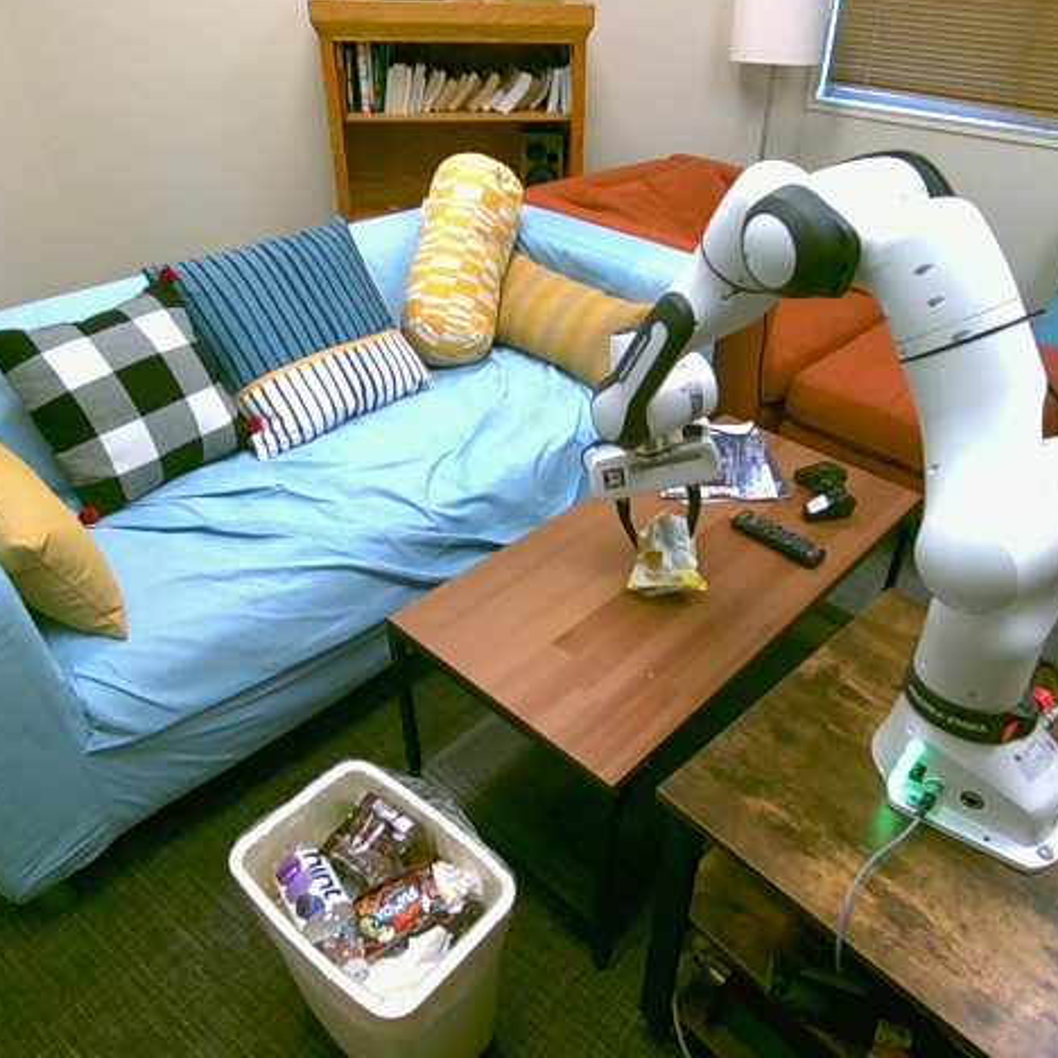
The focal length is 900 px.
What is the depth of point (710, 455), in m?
1.33
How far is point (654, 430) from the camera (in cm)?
115.5
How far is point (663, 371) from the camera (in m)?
1.06
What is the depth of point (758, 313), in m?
1.01
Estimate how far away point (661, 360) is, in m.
1.05
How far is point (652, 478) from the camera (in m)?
1.34
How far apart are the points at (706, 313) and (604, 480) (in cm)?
38.6
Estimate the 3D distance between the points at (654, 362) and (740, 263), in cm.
16.3
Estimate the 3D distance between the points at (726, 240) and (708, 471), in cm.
45.3
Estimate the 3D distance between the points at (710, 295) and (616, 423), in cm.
22.0
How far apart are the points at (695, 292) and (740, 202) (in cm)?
11.5
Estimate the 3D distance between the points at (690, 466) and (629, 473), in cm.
9.1
